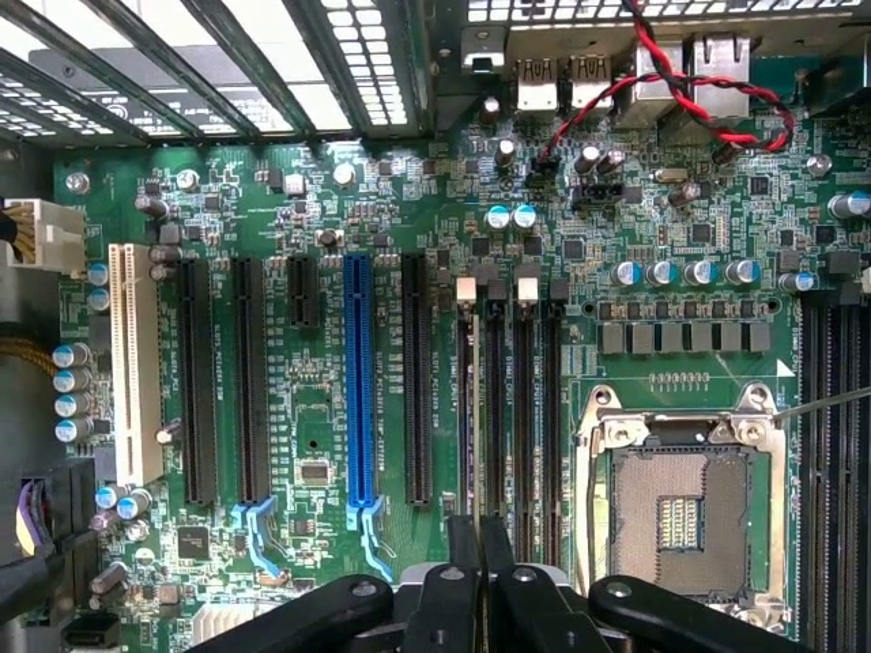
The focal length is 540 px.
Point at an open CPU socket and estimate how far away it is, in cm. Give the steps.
Pixel: (681, 517)
Opposite edges: (577, 509), (784, 506)
Span in the image = sqrt((784 - 577)^2 + (509 - 506)^2) = 207 px
Physical span ≈ 7.6 cm
Distance from the camera = focal length * physical span / span in the image = 540 * 7.6 / 207 = 19.8 cm
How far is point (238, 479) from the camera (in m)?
0.20
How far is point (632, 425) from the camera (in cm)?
19.3
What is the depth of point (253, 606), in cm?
20.3
